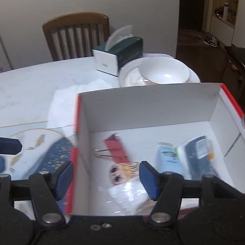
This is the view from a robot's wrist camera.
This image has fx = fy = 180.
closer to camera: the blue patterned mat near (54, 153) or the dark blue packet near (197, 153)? the dark blue packet
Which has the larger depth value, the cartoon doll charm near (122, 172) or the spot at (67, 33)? the spot at (67, 33)
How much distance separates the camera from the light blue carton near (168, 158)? about 28.0 cm
